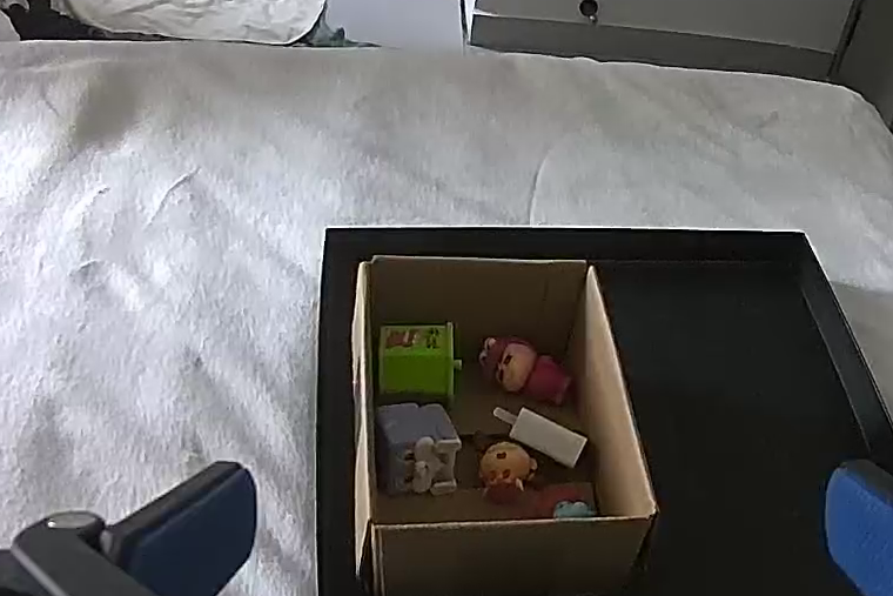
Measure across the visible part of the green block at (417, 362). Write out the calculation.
Actual span ~ 4.4 cm
Edge pixels: (416, 396), (419, 326)
Apparent span = sqrt((419 - 416)**2 + (396 - 326)**2) = 70 px
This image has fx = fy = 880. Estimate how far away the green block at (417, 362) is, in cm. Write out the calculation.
Distance = focal length * actual span / apparent span = 880 * 4.4 / 70 = 55.3 cm
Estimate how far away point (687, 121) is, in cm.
90.2
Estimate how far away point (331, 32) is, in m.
1.849
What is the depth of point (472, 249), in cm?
67.1
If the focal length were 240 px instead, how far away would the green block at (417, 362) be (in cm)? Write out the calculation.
Distance = focal length * actual span / apparent span = 240 * 4.4 / 70 = 15.1 cm
